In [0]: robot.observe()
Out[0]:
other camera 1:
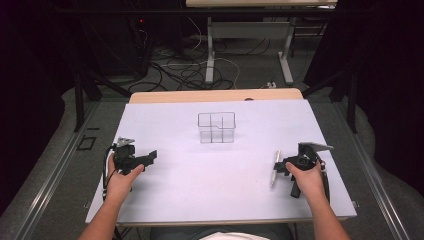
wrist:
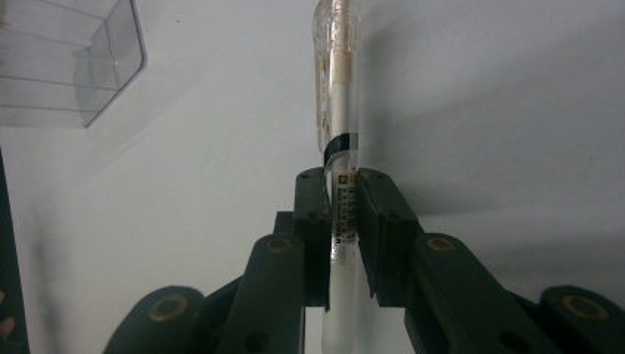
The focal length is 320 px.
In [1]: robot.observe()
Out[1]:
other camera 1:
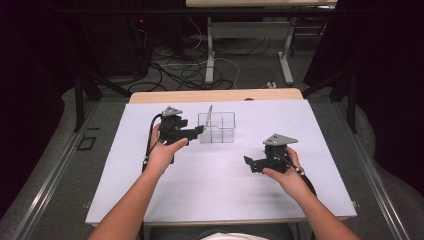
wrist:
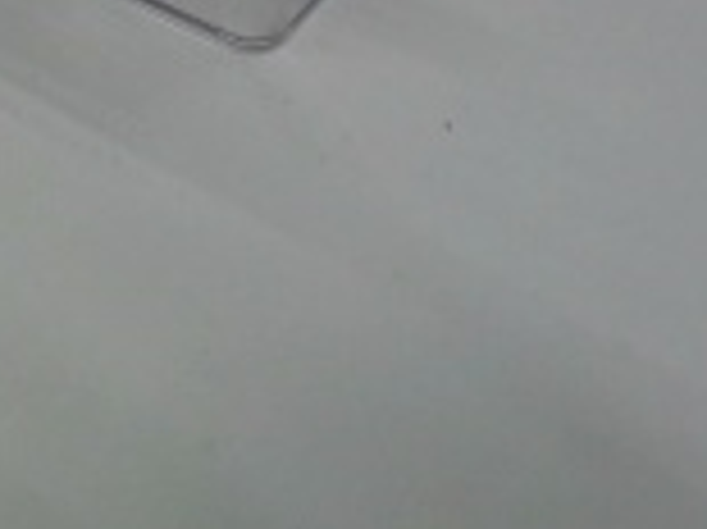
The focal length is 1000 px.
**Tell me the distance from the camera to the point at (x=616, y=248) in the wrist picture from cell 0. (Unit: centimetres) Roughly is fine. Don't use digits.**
Eight centimetres.

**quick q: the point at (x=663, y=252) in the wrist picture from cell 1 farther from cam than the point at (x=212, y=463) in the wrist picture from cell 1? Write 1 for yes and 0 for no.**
1

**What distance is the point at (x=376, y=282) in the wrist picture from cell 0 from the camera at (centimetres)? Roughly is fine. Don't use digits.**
Eight centimetres.

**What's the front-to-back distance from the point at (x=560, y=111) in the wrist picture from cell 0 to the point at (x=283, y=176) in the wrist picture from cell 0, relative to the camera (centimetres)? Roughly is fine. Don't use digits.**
Six centimetres.

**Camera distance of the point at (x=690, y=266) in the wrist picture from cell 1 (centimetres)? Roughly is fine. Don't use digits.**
Nineteen centimetres.

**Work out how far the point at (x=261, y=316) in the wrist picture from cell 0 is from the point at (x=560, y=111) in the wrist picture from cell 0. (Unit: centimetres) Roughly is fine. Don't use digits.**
Nine centimetres.

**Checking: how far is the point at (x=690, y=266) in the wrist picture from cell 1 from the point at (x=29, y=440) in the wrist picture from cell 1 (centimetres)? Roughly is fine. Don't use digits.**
Twelve centimetres.

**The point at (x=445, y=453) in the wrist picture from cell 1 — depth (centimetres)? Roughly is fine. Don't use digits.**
Seventeen centimetres.

